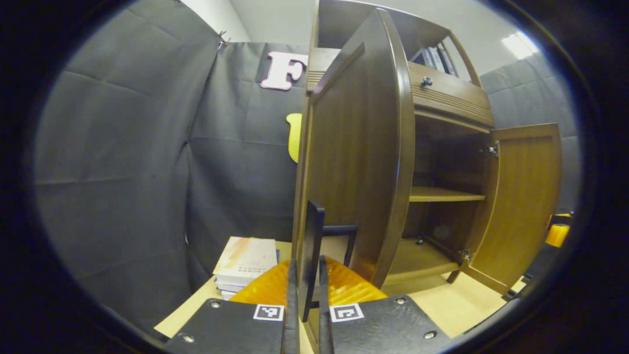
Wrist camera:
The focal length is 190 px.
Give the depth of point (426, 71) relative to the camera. 361 mm
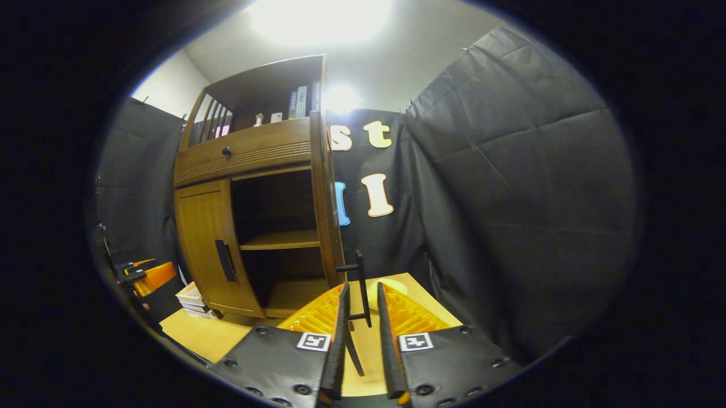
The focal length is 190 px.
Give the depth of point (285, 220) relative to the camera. 785 mm
